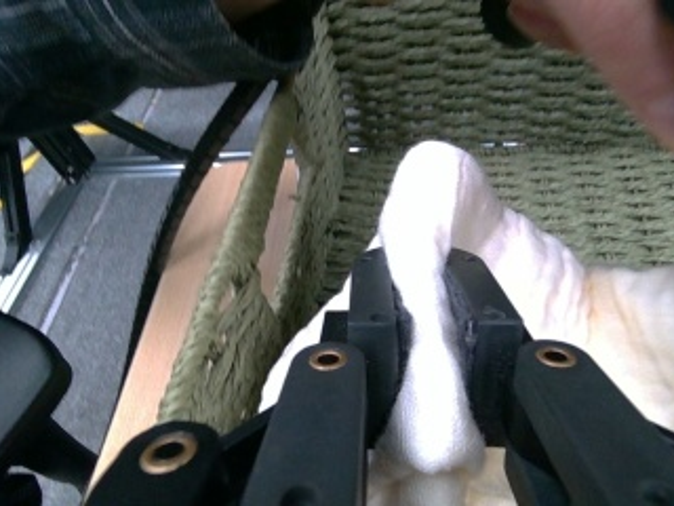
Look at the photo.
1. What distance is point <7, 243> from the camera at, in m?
1.234 m
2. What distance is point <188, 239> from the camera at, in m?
0.288 m
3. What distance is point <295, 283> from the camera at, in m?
0.206 m
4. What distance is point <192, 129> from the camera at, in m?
1.390 m
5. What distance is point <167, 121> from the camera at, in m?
1.431 m
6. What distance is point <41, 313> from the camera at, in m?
1.114 m
